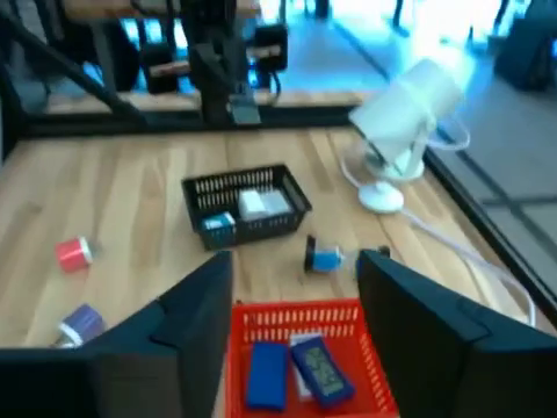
Q: What's the depth of the point at 156,77 in this frame? A rough figure will do. Spell it out.
A: forty-seven centimetres
Q: What's the depth of the blue block at pixel 266,374 in this frame? A rough figure will do. Spell it out.
A: thirty-six centimetres
Q: What's the depth of the point at 530,93 in this frame? A rough figure will do. Spell it out.
A: three hundred nine centimetres
Q: What's the depth of the point at 208,189 in this frame? A rough figure will do. Spell it out.
A: fifty-four centimetres
Q: What's the depth of the point at 247,99 in this frame? A rough figure will do. Spell it out.
A: seventy-eight centimetres
Q: What's the depth of the point at 409,23 in this frame? A rough figure will do. Spell it out.
A: four hundred nine centimetres
